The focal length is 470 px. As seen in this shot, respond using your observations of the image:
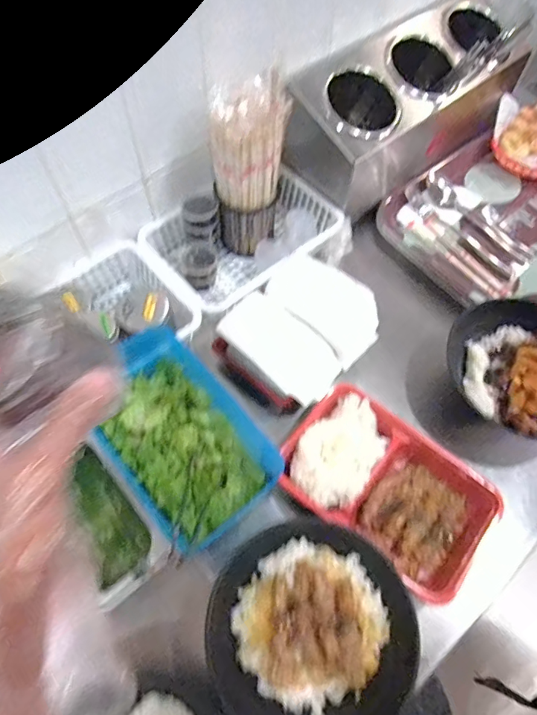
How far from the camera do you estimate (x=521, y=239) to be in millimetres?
693

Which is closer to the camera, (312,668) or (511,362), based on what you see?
(312,668)

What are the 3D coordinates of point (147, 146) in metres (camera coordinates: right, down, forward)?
(-0.141, -0.246, 0.552)

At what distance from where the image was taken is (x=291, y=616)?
0.417 meters

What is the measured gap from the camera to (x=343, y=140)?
589mm

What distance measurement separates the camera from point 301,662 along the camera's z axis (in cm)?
41.8

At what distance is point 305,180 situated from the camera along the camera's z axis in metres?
0.682

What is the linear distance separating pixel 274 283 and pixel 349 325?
0.105 metres

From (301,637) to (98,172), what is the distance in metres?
0.525

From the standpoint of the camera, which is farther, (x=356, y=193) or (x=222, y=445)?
(x=356, y=193)

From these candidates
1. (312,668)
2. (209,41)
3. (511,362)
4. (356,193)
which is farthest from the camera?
(356,193)

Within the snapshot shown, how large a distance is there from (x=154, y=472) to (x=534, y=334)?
1.582ft

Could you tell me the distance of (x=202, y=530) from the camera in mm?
476

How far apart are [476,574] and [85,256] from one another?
4.422ft

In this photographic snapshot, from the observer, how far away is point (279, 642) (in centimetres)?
41.2

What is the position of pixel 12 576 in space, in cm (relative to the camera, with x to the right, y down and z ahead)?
(-10.9, 9.3, 20.3)

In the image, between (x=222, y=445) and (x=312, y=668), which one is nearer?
(x=312, y=668)

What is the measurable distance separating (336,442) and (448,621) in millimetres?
1123

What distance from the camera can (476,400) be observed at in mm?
547

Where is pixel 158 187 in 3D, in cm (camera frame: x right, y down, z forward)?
(-14.0, -21.8, 60.5)

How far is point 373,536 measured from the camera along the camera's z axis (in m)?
0.513

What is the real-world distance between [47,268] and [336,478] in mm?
421

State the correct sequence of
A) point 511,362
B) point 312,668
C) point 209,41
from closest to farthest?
point 312,668 → point 209,41 → point 511,362
